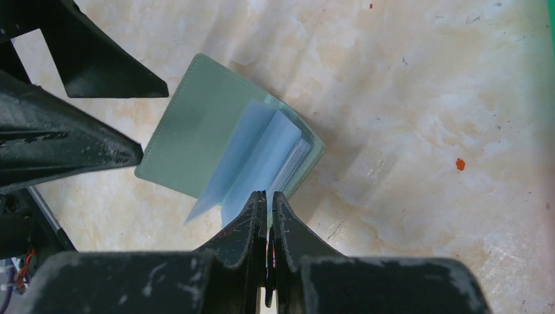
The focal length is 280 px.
Does the spot at pixel x=13, y=89 lie farther from the camera than the spot at pixel x=232, y=83?
No

For this photo, is the spot at pixel x=451, y=214 or the spot at pixel x=42, y=218 closer to the camera?
The spot at pixel x=451, y=214

How long would a straight line from the spot at pixel x=366, y=25 to the spot at pixel x=42, y=218 be, in cm?
~47.7 cm

Depth reading at the spot at pixel x=115, y=196, in cm?
~32.7 cm

What's the camera's distance to the spot at pixel x=366, y=25, in cm?
~19.7 cm

